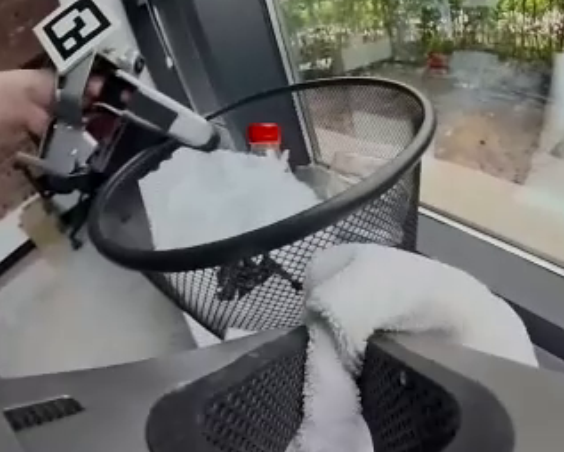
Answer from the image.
How far is it from point [102, 173] over to point [246, 20]?
Options: 65.3 cm | 16.2 cm | 131.0 cm | 32.5 cm
Answer:
32.5 cm
Please give distance of point [221, 72] from point [75, 223].
Options: 315.3 cm | 185.3 cm | 108.9 cm | 536.4 cm
Answer:
185.3 cm
Depth comparison between point [246, 20] and point [102, 173]: which is farther?
Options: point [102, 173] | point [246, 20]
Answer:
point [246, 20]
Distance, point [280, 424] to point [205, 2]?
Options: 48.8 cm | 26.9 cm
Answer:
48.8 cm
Is point [205, 2] farther from the camera than point [75, 223]?
Options: No | Yes
Answer:
No
I want to know how far point [157, 18] is from the camera.
Options: 39.7 cm | 301.0 cm | 153.3 cm | 78.0 cm
Answer:
78.0 cm
